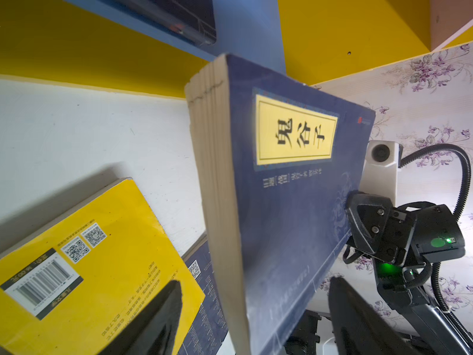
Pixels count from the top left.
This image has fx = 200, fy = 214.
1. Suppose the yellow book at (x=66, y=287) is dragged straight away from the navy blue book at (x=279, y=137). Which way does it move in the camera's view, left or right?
Left.
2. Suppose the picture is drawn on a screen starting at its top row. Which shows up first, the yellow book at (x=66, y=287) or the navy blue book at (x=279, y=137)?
The navy blue book.
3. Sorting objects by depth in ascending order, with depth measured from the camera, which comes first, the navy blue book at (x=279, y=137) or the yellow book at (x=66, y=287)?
The navy blue book.
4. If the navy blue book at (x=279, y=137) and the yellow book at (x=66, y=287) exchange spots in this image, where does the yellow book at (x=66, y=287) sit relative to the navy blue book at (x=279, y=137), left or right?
Right.
